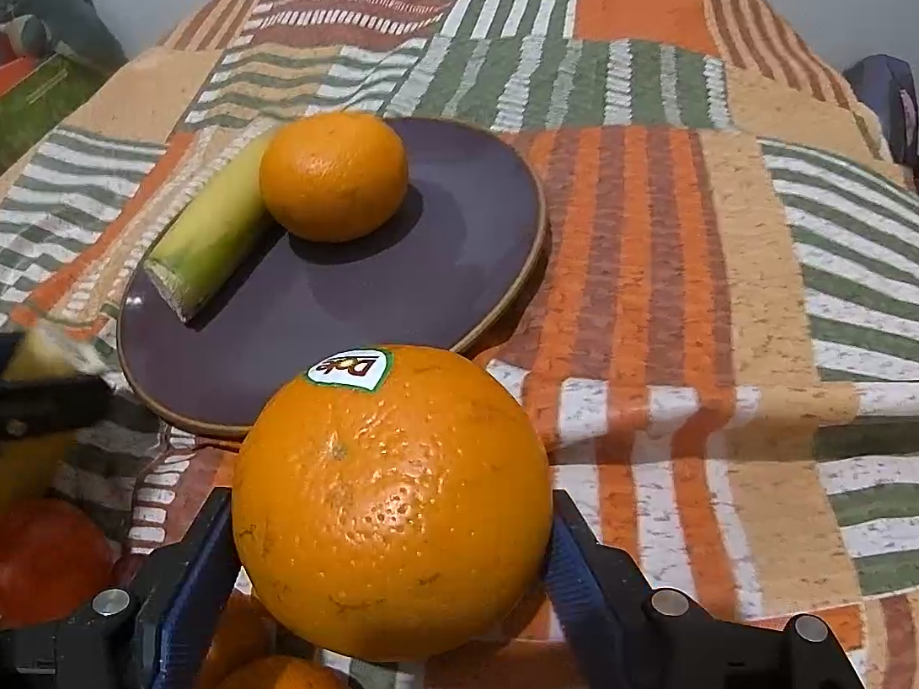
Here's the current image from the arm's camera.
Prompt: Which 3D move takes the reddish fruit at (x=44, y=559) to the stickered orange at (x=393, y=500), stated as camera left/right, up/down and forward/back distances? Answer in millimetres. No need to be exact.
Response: 102 millimeters right; 34 millimeters up; 38 millimeters back

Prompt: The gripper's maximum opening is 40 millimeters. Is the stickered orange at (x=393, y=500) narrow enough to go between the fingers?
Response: Nope

